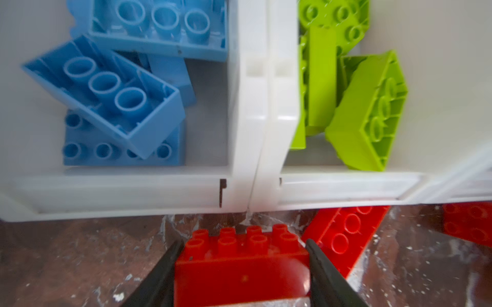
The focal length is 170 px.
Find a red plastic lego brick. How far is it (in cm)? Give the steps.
Pixel: (231, 267)
Opposite edges: (175, 270), (308, 260)
Size in the image = √((308 - 175)² + (270 - 260)²) = 133 px
True size ≈ 6.1 cm
Distance from the camera = focal length · true size / size in the image = 170 · 6.1 / 133 = 7.8 cm
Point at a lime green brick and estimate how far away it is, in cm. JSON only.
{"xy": [361, 130], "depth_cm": 8.3}
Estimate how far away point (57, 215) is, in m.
0.09
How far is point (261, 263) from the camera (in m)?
0.08
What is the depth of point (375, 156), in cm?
8.9
